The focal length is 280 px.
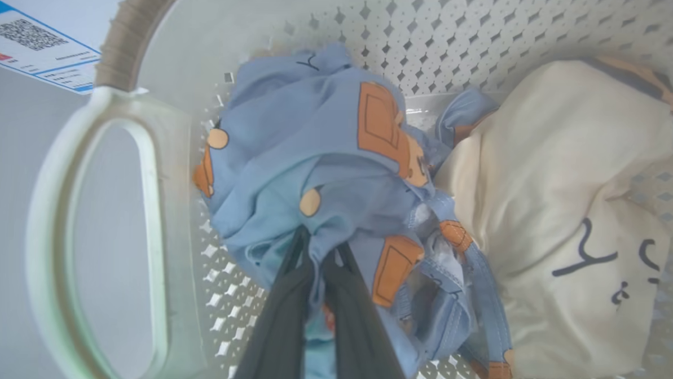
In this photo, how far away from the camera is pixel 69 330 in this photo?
0.089 m

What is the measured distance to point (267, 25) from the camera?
4.59 inches

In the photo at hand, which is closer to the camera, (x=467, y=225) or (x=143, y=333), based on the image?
(x=467, y=225)

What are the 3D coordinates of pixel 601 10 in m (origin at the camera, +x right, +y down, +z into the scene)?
(0.120, -0.081, 0.118)

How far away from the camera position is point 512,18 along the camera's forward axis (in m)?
0.130

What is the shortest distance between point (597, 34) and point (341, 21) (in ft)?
0.415

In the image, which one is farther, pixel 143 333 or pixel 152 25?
pixel 143 333

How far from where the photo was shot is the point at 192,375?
12.9cm

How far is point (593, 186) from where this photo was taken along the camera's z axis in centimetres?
12.6

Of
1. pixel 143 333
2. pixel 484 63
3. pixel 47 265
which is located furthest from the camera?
pixel 143 333

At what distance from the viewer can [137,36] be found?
0.092m

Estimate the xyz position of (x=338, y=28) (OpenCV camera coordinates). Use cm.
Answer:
(0.1, -7.6, 12.7)

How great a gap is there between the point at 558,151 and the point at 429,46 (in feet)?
0.272

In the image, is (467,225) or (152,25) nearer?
(152,25)

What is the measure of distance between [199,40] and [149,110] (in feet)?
0.124

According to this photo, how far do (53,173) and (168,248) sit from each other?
0.189 ft

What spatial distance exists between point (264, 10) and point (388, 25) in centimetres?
6.0

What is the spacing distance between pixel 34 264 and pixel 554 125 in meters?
0.215

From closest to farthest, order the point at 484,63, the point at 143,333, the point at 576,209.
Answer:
1. the point at 576,209
2. the point at 484,63
3. the point at 143,333

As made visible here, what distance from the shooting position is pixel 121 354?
23.1 cm

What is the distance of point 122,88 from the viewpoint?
0.329 ft

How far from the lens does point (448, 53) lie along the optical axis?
0.156 metres

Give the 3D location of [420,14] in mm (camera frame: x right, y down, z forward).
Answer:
(39, -81, 126)
